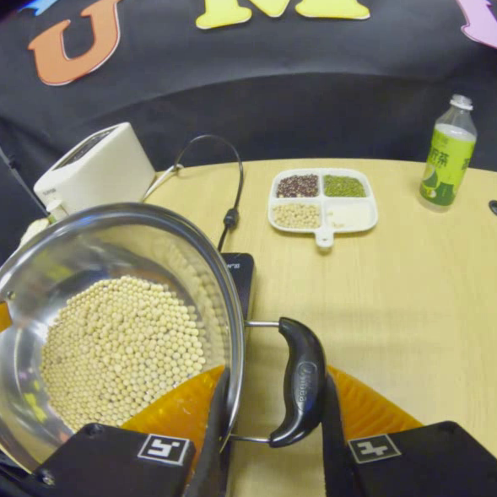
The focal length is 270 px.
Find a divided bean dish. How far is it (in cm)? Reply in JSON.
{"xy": [322, 200], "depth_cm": 38.2}
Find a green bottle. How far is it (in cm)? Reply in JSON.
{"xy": [445, 153], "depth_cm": 28.0}
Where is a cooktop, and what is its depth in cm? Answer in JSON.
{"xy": [240, 272], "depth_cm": 27.8}
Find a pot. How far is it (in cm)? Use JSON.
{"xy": [88, 251], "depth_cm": 22.0}
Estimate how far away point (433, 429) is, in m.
0.063
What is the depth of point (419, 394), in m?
0.214
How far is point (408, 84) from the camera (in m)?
0.389
